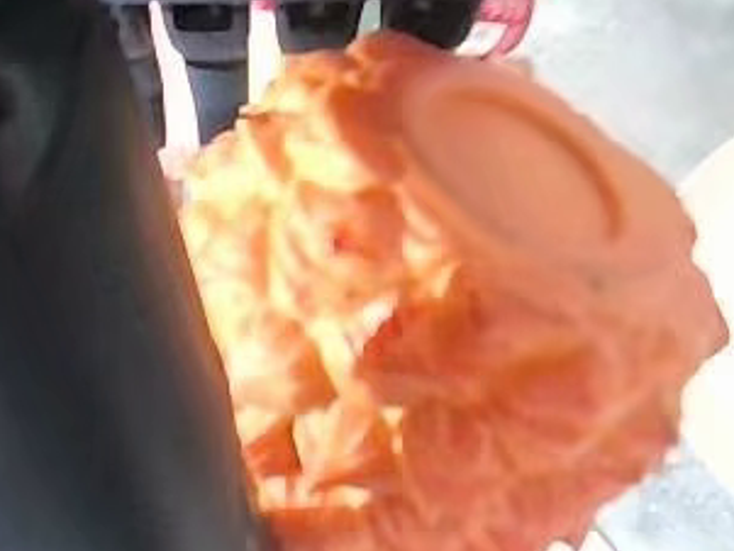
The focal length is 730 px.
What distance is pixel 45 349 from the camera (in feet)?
0.189

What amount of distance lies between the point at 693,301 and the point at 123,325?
0.303 feet

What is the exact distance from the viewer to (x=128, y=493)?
68 mm

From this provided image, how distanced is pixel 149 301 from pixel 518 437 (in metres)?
0.058

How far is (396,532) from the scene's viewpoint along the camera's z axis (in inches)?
4.04

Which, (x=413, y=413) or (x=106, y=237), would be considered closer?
(x=106, y=237)

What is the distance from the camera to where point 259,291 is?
0.335ft

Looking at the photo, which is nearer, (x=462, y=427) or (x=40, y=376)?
(x=40, y=376)

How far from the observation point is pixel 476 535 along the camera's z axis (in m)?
0.104

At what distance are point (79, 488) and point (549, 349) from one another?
65 mm

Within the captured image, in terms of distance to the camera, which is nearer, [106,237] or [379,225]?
[106,237]

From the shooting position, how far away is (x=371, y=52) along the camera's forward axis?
0.372 ft

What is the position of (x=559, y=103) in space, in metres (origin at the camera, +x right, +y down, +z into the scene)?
(0.029, -0.026, 0.117)

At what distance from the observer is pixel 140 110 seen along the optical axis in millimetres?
62

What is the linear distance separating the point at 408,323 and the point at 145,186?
48 mm

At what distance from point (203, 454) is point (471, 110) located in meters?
0.064

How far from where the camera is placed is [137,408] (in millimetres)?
66

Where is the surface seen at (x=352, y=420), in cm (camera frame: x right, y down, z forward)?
(-0.2, 1.9, 10.1)

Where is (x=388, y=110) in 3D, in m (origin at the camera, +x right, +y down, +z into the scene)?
(0.003, -0.024, 0.109)

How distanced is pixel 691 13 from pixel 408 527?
0.796 meters

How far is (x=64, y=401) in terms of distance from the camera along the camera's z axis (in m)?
0.060
